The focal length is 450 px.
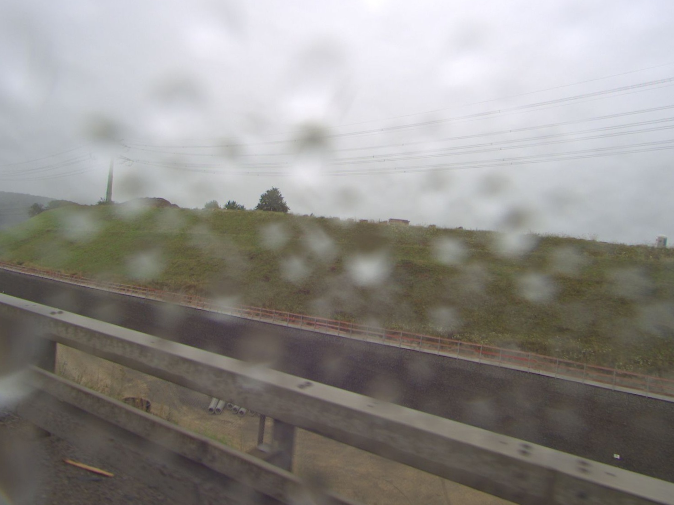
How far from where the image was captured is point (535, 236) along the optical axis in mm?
56544

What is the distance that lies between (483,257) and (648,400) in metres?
23.4

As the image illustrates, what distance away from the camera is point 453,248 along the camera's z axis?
55.5 m

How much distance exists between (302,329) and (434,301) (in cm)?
1391

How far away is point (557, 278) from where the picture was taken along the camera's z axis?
4553 centimetres

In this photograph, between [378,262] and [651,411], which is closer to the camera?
[651,411]

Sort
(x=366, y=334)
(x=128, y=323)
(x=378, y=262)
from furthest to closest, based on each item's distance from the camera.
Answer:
(x=128, y=323)
(x=378, y=262)
(x=366, y=334)

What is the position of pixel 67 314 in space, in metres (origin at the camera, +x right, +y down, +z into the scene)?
(-44.80, 9.85, 73.68)

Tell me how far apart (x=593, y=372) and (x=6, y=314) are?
82.6 m

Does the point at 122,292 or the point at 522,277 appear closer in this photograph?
the point at 522,277

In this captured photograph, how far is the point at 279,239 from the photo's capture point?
70.1 metres

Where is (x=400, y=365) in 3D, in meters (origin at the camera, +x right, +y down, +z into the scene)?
(5.56, 9.65, 40.12)

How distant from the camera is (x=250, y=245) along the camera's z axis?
2785 inches

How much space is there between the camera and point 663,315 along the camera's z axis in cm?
3829

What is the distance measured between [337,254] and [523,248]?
23.0 m

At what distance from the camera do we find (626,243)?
165 ft

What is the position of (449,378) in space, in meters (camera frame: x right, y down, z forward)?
(9.27, 10.09, 37.62)

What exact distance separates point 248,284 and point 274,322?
12.9 meters

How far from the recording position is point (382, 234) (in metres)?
67.0

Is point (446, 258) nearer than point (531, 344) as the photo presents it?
No

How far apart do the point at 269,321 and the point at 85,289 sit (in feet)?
136

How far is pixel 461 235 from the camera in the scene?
61.2 metres

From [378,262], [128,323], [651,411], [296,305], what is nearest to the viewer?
[651,411]
